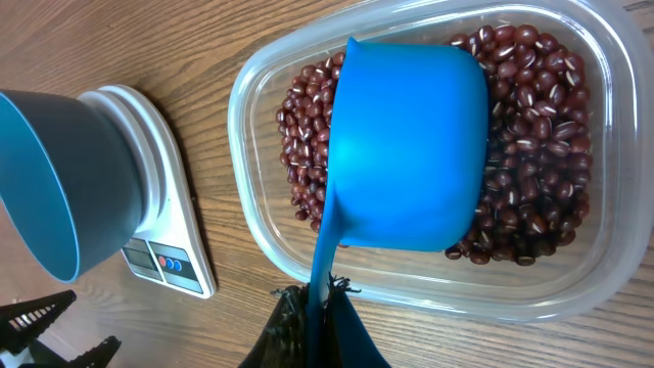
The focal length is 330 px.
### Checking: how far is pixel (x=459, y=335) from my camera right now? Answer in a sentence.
The camera is separated from pixel (x=459, y=335) by 0.212 m.

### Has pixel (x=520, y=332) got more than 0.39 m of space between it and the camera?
No.

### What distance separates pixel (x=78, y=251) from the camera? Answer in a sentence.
Measured from the camera, pixel (x=78, y=251) is 0.242 m away.

